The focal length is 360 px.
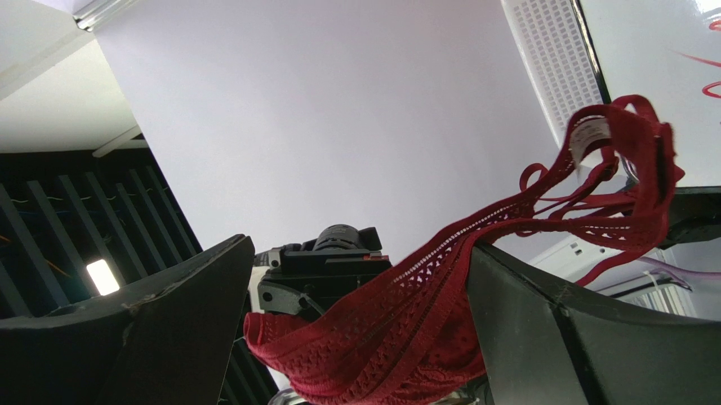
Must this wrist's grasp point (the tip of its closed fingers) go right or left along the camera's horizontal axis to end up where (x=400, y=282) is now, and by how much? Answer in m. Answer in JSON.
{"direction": "right", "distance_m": 0.020}

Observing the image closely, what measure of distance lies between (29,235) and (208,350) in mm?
2851

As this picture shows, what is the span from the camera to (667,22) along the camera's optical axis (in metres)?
0.223

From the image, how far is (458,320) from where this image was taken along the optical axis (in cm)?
16.2

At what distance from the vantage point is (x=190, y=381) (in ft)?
0.315

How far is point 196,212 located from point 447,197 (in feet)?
1.979

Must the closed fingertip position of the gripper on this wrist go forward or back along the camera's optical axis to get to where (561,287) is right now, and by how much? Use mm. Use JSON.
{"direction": "back", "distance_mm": 62}

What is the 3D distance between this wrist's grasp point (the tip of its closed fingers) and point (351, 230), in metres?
0.244

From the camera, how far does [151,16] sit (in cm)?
82.0

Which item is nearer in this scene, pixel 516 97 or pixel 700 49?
pixel 700 49

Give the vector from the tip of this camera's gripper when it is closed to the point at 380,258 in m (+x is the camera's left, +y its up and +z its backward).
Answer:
(-0.020, -0.028, -0.136)

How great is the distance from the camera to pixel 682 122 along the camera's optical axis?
241 millimetres

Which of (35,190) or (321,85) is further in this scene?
(35,190)

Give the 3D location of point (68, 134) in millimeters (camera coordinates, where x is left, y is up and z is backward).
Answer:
(1755, 410, -2192)

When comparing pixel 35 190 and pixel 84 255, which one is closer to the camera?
pixel 35 190

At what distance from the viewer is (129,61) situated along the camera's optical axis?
85.2cm

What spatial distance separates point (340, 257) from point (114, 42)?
2.935 ft

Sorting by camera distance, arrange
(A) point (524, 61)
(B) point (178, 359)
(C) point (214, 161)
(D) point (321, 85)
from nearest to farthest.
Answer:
(B) point (178, 359) < (A) point (524, 61) < (D) point (321, 85) < (C) point (214, 161)

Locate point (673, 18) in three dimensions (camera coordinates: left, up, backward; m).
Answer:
(-0.195, 0.112, -0.221)

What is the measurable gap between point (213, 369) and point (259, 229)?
78.6 cm

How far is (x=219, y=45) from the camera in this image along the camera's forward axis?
805mm

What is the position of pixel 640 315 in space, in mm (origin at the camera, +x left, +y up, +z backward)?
(-51, -21, -65)

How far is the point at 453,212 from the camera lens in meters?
0.785

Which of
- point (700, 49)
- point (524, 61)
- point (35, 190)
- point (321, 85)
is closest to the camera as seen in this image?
point (700, 49)

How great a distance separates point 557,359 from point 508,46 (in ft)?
2.470

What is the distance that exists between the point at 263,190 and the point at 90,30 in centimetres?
55.6

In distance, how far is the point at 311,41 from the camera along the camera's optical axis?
76.8cm
